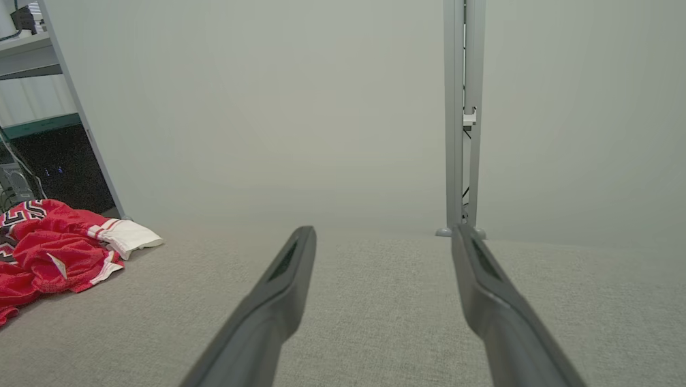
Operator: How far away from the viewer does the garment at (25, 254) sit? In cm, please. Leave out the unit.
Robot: 42.5
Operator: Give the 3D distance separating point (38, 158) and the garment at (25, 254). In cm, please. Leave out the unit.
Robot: 149.4
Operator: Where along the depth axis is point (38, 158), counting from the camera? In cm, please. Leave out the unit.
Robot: 156.4
